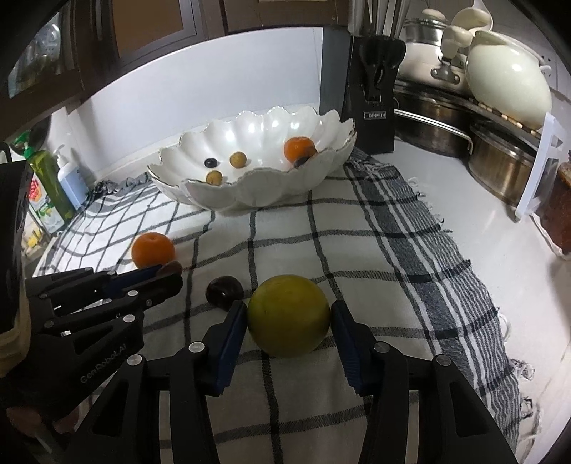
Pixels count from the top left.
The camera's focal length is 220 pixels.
Operator: How much distance separates the camera from the large round yellow-green fruit at (288, 315)?
Robot: Roughly 10.4 centimetres.
Operator: Estimate how far from the lens the point at (200, 101) is.
Robot: Roughly 35.7 centimetres.
Operator: Which is at less depth: the point at (341, 185) or the point at (168, 97)?
Robot: The point at (341, 185).
Operator: Quick one: depth of the point at (470, 203)?
Robot: Roughly 22.0 centimetres.
Operator: Compute the depth of the point at (206, 374) in camera coordinates.
Robot: Roughly 6.6 centimetres.
